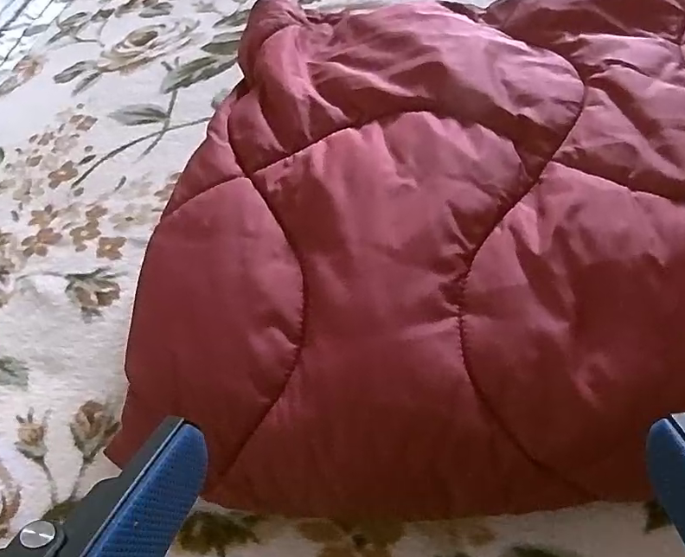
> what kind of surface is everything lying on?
it's a pale fabric with a floral print in browns and greens.
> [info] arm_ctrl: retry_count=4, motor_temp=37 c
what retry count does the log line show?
the log shows a retry count of 4.
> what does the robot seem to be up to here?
handling or folding quilted fabric
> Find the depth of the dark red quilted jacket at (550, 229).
The depth is 0.220 m.
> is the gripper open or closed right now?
wide open
